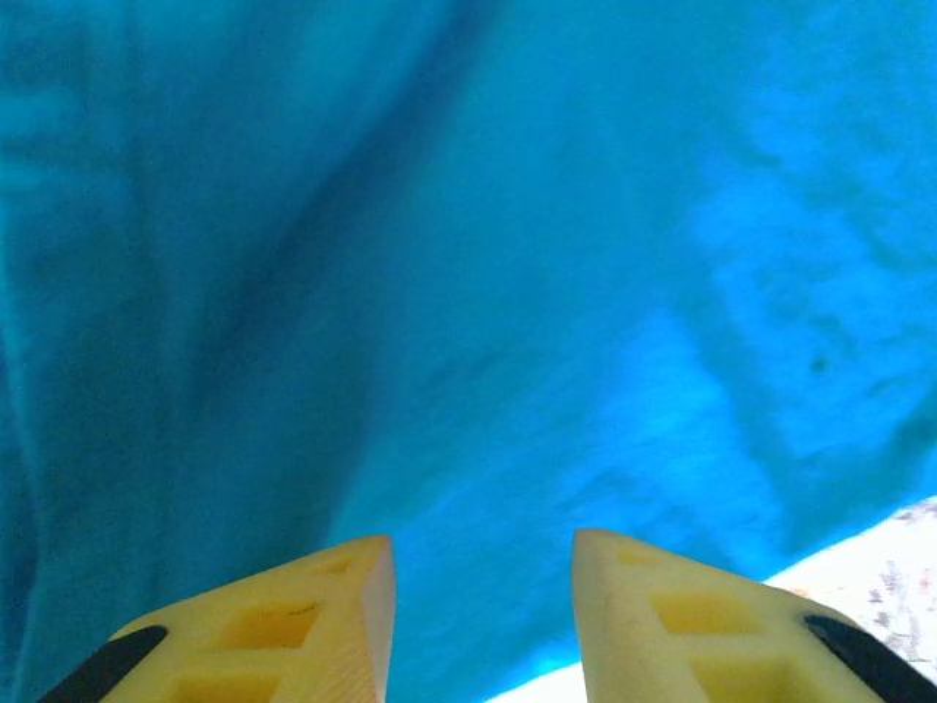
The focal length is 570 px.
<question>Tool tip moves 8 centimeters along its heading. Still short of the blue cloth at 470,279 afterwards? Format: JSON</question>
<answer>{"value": false}</answer>
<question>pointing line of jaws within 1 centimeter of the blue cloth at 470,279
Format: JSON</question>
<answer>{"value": false}</answer>
